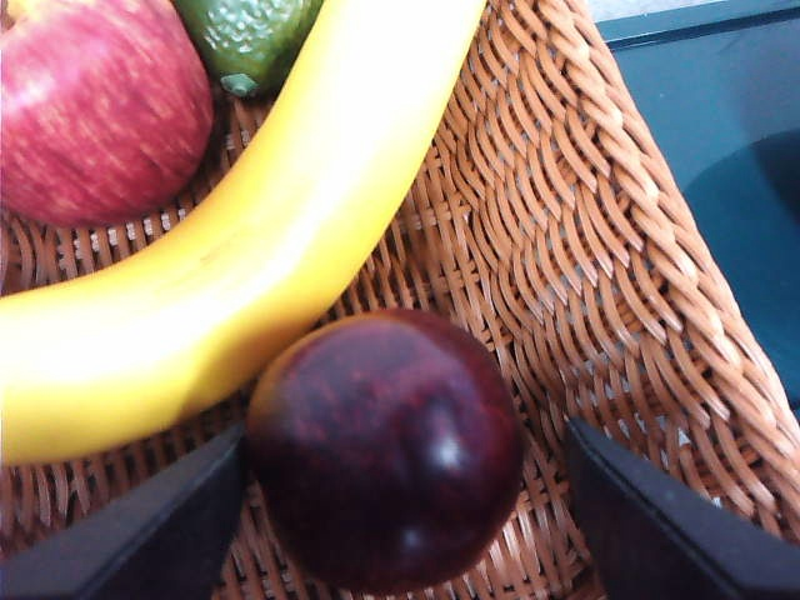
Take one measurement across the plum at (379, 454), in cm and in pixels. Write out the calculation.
True span ≈ 5.0 cm
Endpoints: (265, 499), (512, 404)
Span in the image = √((512 - 265)² + (499 - 404)²) = 265 px
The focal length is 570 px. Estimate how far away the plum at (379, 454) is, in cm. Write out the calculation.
Distance from the camera = focal length × true span / span in the image = 570 × 5.0 / 265 = 10.8 cm
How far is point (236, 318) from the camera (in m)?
0.13
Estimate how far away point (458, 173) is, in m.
0.19
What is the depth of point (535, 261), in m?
0.16
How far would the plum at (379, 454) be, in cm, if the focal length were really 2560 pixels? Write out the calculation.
Distance from the camera = focal length × true span / span in the image = 2560 × 5.0 / 265 = 48.3 cm
